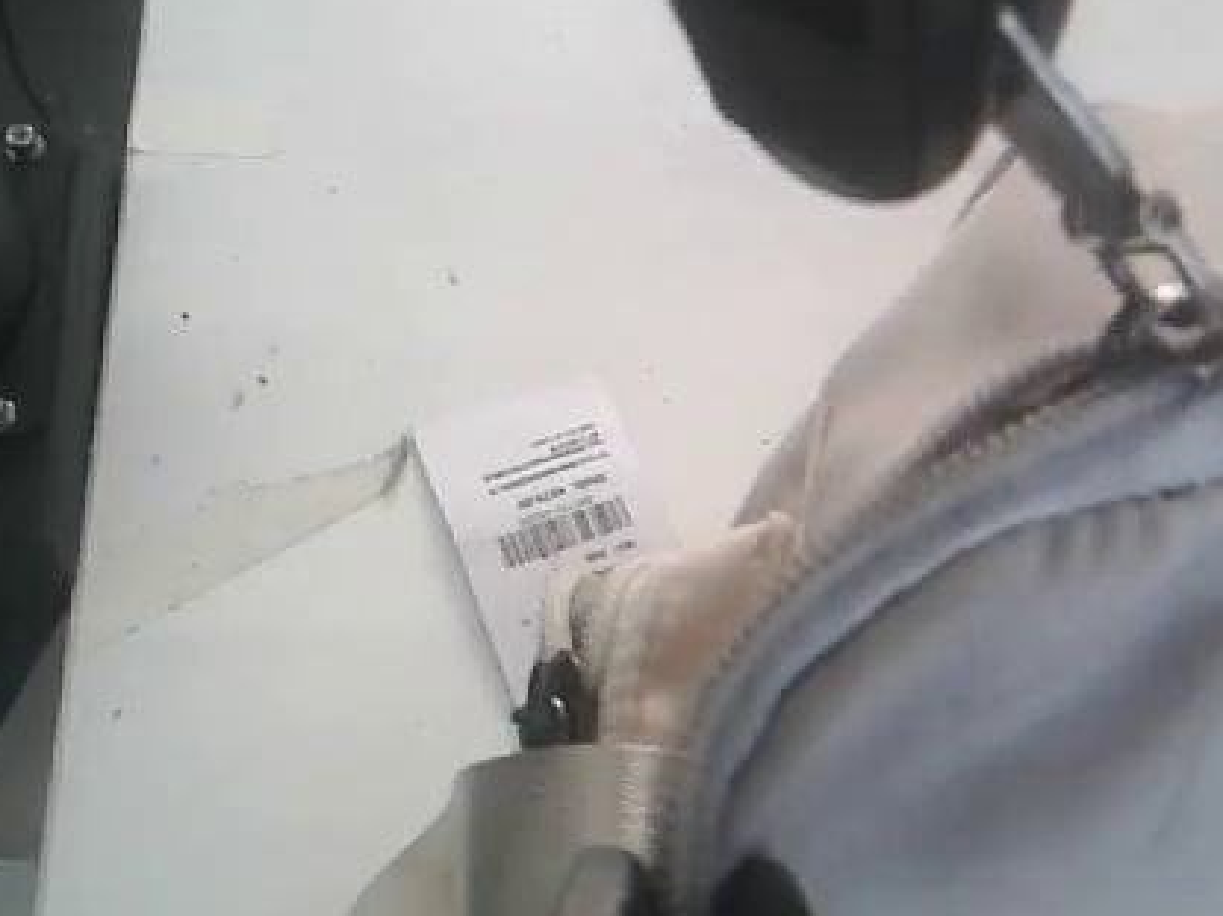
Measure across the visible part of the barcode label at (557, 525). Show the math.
Real size ≈ 4.7 cm
Edge pixels: (460, 567), (647, 488)
Apparent size = √((647 − 460)² + (567 − 488)²) = 203 px
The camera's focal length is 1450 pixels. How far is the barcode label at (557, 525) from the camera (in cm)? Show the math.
Depth = focal length × real size ÷ apparent size = 1450 × 4.7 ÷ 203 = 33.6 cm
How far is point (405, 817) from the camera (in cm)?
30.4
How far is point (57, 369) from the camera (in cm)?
32.2
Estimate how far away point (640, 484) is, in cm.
33.6
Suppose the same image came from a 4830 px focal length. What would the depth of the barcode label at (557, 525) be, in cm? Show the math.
Depth = focal length × real size ÷ apparent size = 4830 × 4.7 ÷ 203 = 111.8 cm
